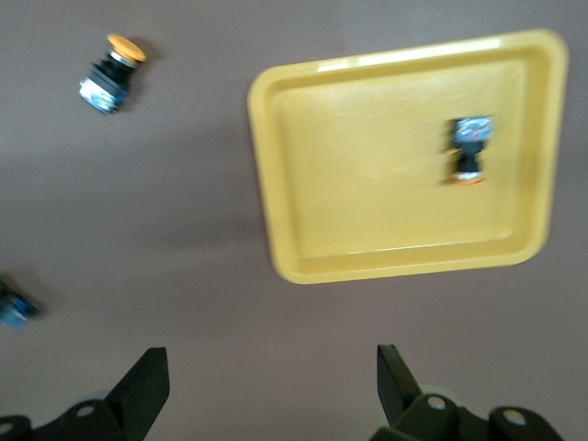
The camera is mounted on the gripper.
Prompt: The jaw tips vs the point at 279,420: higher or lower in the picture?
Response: higher

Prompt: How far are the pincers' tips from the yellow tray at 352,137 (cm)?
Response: ~31.3 centimetres

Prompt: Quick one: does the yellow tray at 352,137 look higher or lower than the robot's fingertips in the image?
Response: higher

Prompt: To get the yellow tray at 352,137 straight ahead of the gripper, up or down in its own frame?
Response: up

